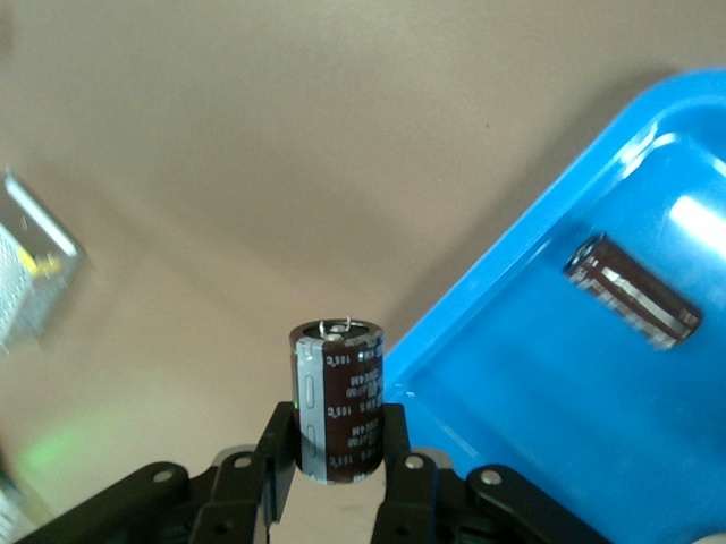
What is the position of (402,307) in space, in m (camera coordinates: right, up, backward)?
(0.023, -0.020, -0.285)

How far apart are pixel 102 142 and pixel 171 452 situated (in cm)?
27.0

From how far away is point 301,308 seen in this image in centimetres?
31.1

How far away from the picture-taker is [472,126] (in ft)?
0.799

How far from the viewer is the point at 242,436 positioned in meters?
0.362

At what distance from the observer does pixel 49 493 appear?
47.6 centimetres

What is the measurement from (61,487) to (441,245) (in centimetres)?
48.7

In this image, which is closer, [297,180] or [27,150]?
[297,180]

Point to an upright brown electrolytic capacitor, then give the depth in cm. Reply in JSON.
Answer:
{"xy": [338, 397], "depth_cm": 13.0}

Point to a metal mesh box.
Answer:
[28, 266]

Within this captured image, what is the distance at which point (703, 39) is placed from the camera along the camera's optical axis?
202mm

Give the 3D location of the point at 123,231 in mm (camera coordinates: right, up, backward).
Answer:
(-192, 36, -345)

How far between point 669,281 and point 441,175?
134 mm

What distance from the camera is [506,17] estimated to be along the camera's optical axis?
0.225m

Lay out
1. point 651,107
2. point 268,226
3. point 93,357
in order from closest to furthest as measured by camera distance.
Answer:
1. point 651,107
2. point 268,226
3. point 93,357

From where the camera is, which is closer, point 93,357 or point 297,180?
point 297,180

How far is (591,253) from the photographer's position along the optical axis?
0.216 meters

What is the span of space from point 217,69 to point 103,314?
0.757 ft

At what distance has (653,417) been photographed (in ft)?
0.825
